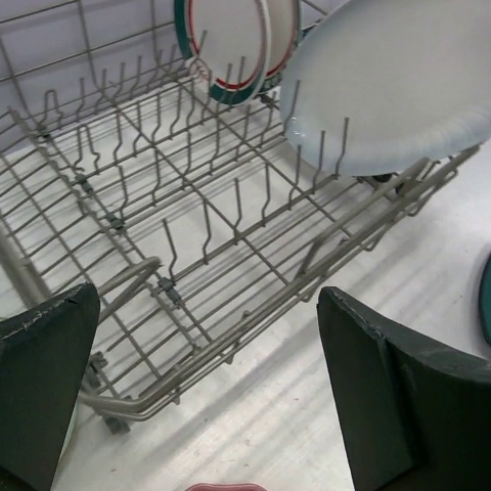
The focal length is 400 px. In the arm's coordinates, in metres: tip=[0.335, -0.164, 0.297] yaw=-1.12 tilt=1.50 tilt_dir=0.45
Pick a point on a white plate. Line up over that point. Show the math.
White plate: at (429, 77)
Spot straight below the gripper: (196, 439)
Offset right in the image: about 0.229 m
Offset up in the image: about 0.321 m
Image right, in the arm's axes = (cos(yaw), sin(yaw)) = (cos(-1.12), sin(-1.12)) = (0.436, -0.900)
Image up, in the arm's axes = (-sin(yaw), cos(yaw)) = (0.900, 0.436)
Move = offset right * image right + offset up * image up = 0.229 * (0.436, -0.900) + 0.321 * (0.900, 0.436) = (0.389, -0.066) m
New position = tip + move = (0.335, -0.164) + (0.389, -0.066) = (0.724, -0.230) m
Length of the move = sqrt(0.389^2 + (-0.066)^2) = 0.395 m
Lined up before the move (within 0.02 m)? 0.395 >= 0.02, so no
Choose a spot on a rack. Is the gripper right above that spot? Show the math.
Rack: at (138, 186)
Spot straight below the gripper: (196, 439)
Offset right in the image: about -0.091 m
Offset up in the image: about 0.306 m
Image right, in the arm's axes = (cos(yaw), sin(yaw)) = (cos(-1.12), sin(-1.12)) = (0.436, -0.900)
Image up, in the arm's axes = (-sin(yaw), cos(yaw)) = (0.900, 0.436)
Move = offset right * image right + offset up * image up = -0.091 * (0.436, -0.900) + 0.306 * (0.900, 0.436) = (0.236, 0.215) m
New position = tip + move = (0.335, -0.164) + (0.236, 0.215) = (0.571, 0.051) m
Length of the move = sqrt(0.236^2 + 0.215^2) = 0.319 m
Lined up (within 0.02 m)? 0.319 >= 0.02, so no
